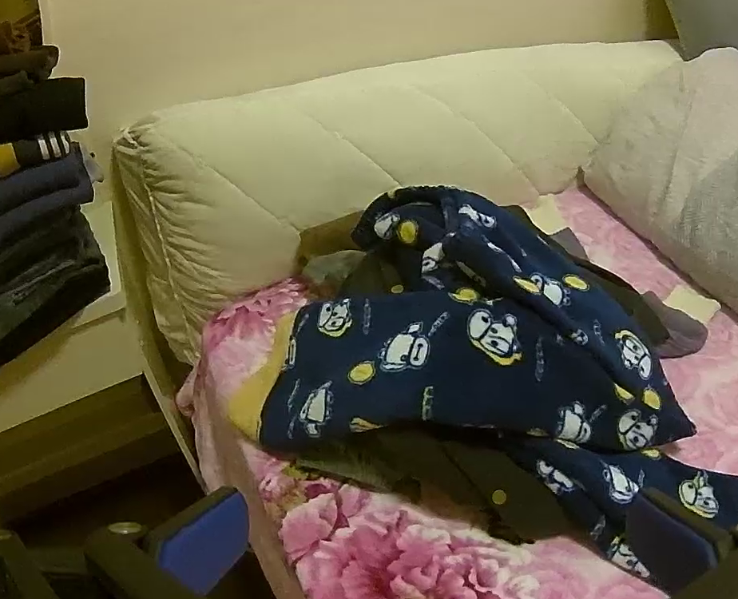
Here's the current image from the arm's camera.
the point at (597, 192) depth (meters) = 1.08
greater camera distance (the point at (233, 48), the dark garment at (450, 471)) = point at (233, 48)
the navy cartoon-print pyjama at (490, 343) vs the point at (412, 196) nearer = navy cartoon-print pyjama at (490, 343)
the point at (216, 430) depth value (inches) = 33
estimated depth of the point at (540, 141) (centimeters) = 106
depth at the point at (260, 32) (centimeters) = 95
